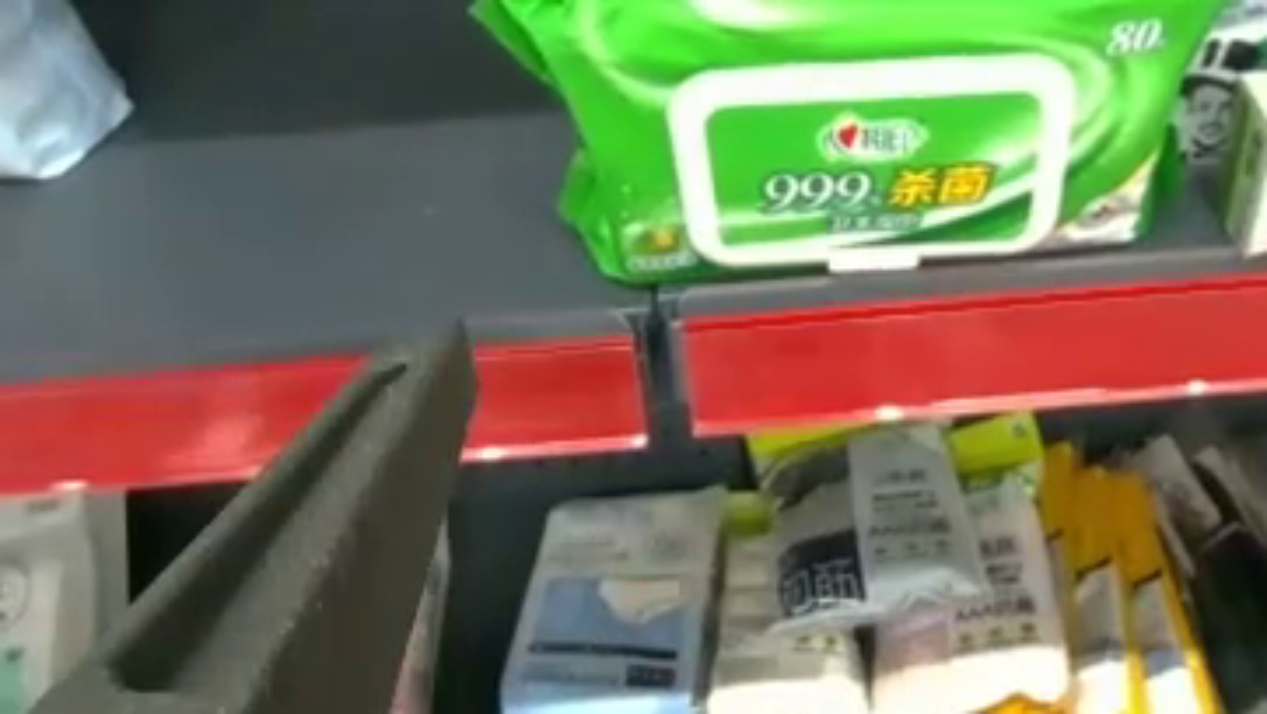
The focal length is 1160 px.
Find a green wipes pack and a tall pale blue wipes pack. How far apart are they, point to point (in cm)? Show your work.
Green wipes pack: at (869, 89), depth: about 32.5 cm
Tall pale blue wipes pack: at (603, 659), depth: about 72.3 cm
Difference across the image: about 28.8 cm
Depth difference = 72.3 - 32.5 = 39.8 cm
Straight-line distance = sqrt(difference across the image^2 + depth difference^2) = sqrt(28.8^2 + 39.8^2) = 49.1 cm
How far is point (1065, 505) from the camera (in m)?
0.76
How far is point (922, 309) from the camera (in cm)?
37.8
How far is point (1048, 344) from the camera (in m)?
0.38
